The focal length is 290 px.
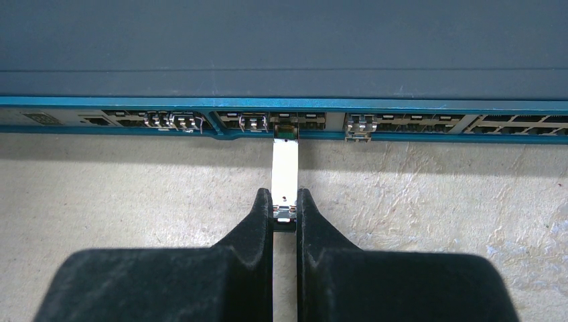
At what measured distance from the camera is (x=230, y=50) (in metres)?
0.151

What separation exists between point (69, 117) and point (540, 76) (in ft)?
0.820

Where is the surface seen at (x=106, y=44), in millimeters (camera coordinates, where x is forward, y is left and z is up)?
(160, 102, 67)

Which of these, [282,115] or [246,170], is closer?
[282,115]

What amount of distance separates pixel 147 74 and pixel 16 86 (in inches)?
2.90

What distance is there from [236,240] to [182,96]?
92mm

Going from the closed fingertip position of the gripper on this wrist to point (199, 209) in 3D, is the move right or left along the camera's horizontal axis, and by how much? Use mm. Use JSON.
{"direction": "left", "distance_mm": 50}

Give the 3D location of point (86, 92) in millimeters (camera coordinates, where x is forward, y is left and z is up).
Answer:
(151, 106, 38)

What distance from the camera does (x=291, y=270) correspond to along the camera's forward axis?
0.506ft

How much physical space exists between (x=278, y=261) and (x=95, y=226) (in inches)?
4.41

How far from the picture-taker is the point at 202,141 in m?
0.183

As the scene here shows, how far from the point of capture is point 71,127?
188 millimetres

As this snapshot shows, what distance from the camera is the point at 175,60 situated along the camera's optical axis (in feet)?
0.501

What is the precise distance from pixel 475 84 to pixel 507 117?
2.6 centimetres

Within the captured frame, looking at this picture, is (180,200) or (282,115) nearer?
(282,115)

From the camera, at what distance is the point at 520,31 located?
14.0 cm

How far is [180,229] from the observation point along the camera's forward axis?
16.7cm

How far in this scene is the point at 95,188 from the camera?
179 mm

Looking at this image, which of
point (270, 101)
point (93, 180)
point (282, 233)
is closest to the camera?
point (270, 101)

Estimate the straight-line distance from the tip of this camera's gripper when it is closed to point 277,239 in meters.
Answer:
0.019

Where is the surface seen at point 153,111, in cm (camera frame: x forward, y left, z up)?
(15.3, 7.2, 2.9)

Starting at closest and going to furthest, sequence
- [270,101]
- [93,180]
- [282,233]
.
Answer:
[270,101]
[282,233]
[93,180]

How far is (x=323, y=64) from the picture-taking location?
144 millimetres

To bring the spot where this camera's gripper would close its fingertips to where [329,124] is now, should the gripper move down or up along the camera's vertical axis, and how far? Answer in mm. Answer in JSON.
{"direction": "up", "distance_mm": 49}

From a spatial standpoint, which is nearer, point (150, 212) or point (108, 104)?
point (108, 104)

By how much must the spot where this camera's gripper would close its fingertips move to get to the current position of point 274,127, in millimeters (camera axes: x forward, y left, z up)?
(4, 6, 46)

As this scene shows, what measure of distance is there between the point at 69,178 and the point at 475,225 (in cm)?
24.2
